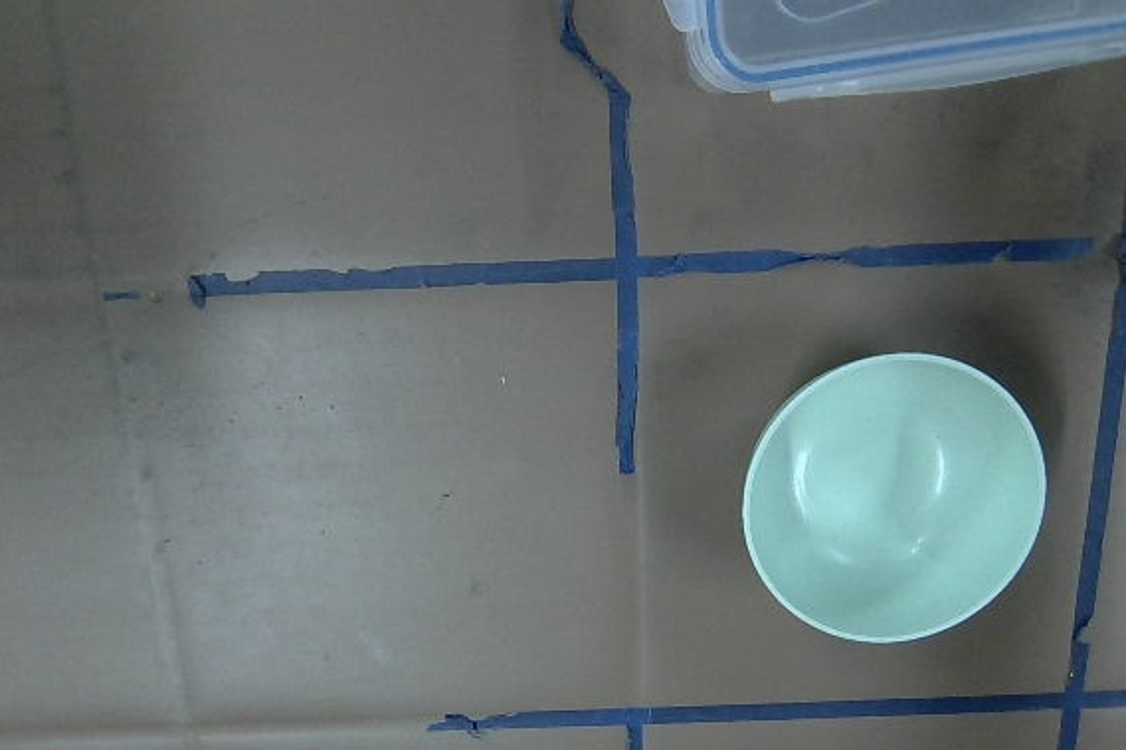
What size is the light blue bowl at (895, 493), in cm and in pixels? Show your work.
Real size ≈ 13.4 cm
Opposite edges: (745, 527), (1044, 467)
Size in pixels = √((1044 - 745)² + (527 - 467)²) = 305 px
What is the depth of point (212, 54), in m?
0.407
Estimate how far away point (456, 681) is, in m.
0.491
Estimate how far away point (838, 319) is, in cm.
44.0
